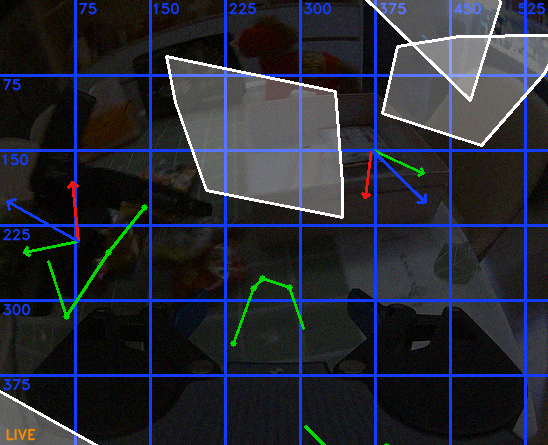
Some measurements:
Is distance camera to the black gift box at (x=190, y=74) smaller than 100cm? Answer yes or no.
yes
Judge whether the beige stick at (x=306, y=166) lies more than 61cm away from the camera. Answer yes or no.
no
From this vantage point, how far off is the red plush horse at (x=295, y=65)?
Measured from the camera, the red plush horse at (x=295, y=65) is 37.6cm away.
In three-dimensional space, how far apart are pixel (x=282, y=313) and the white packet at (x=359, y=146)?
In the real scene, pixel (x=282, y=313) and the white packet at (x=359, y=146) are separated by 23.3cm, point to point.
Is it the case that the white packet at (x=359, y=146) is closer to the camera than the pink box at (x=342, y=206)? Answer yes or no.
no
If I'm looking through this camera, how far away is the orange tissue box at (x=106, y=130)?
From the lens, the orange tissue box at (x=106, y=130) is about 40.4cm away.
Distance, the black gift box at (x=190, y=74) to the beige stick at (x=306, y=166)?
Going straight from the black gift box at (x=190, y=74) to the beige stick at (x=306, y=166) covers 34.6cm.
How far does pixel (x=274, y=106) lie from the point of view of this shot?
The photo places pixel (x=274, y=106) at a depth of 32.4cm.
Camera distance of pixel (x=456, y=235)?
Pixel (x=456, y=235) is at a depth of 22.3cm.
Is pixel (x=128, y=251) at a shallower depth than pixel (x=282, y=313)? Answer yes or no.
no
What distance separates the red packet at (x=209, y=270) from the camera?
The distance between the lens and the red packet at (x=209, y=270) is 22.6cm.
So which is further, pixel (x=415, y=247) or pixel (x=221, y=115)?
As for pixel (x=415, y=247) and pixel (x=221, y=115), the farther away is pixel (x=221, y=115).
